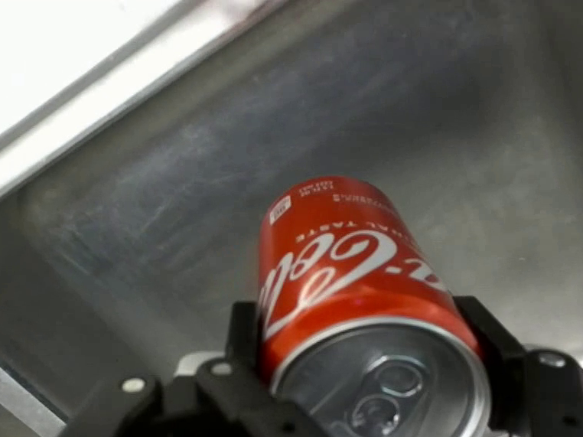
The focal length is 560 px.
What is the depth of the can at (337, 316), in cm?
14.3
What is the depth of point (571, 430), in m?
0.090
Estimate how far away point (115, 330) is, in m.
0.454
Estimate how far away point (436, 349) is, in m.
0.135
